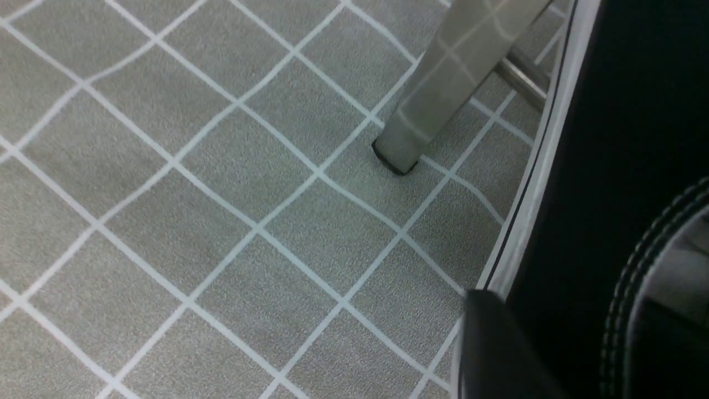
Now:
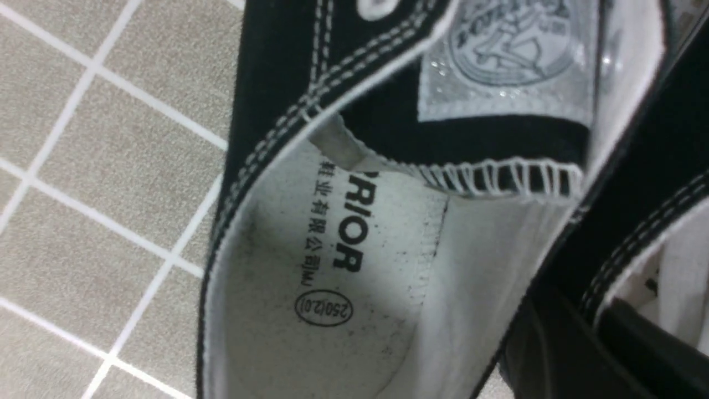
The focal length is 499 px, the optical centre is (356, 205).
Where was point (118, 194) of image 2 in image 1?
out of view
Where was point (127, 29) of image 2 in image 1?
out of view
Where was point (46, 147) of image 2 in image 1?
out of view
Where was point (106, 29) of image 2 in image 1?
out of view
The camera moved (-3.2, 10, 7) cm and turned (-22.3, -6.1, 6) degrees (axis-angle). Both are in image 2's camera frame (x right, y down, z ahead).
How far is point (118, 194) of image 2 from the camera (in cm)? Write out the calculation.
Same point in image 1: out of view, so can't triangulate
Depth by eye ~ 14.7 cm
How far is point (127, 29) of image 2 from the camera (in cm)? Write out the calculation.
Same point in image 1: out of view, so can't triangulate
Depth by eye ~ 14.2 cm
